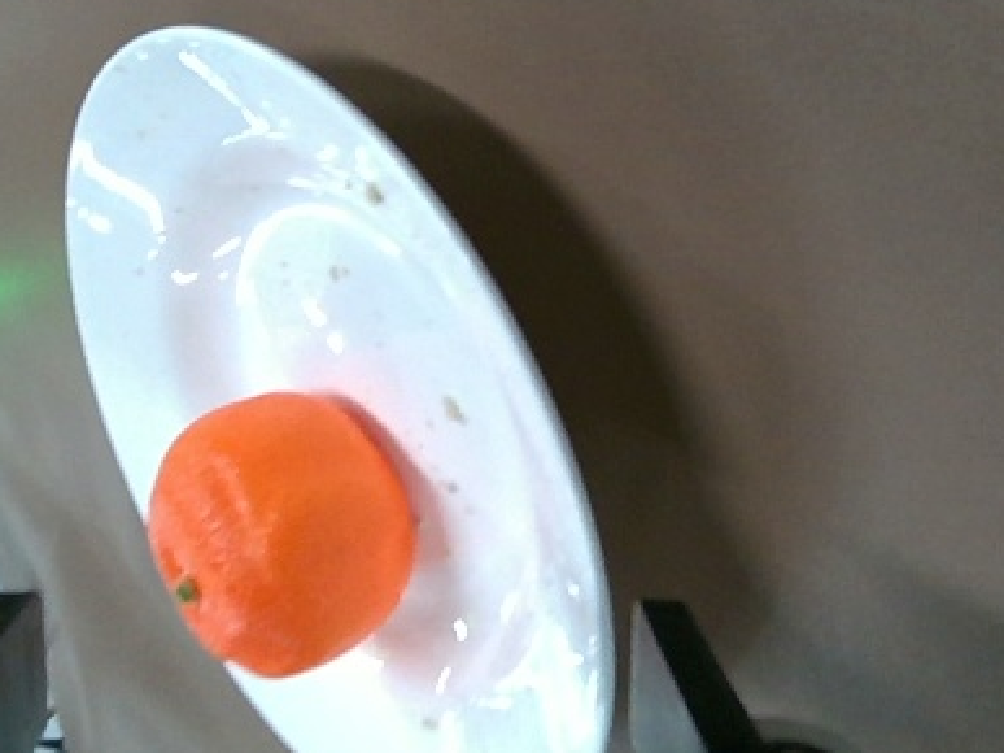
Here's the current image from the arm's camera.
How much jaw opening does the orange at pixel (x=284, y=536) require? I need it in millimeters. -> 64 millimeters
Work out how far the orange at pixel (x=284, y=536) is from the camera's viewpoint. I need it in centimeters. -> 24.1 centimeters
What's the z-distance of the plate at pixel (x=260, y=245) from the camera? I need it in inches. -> 11.2 inches
